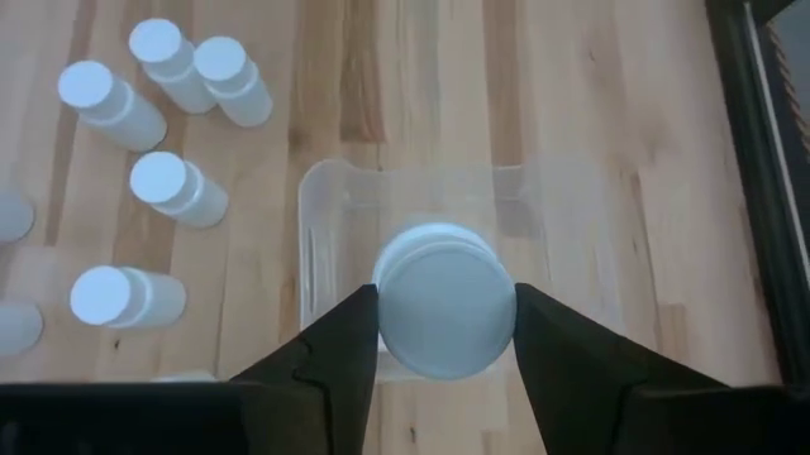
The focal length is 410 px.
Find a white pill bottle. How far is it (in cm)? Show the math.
Position in the image: (444, 315)
Edges: (434, 222), (457, 378)
Size in pixels = √((457 - 434)² + (378 - 222)²) = 158 px
Physical size ≈ 4.2 cm
Depth = focal length · physical size / size in pixels = 410 · 4.2 / 158 = 10.9 cm
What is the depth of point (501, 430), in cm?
31.0
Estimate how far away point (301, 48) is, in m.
0.370
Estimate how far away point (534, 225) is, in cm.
34.6
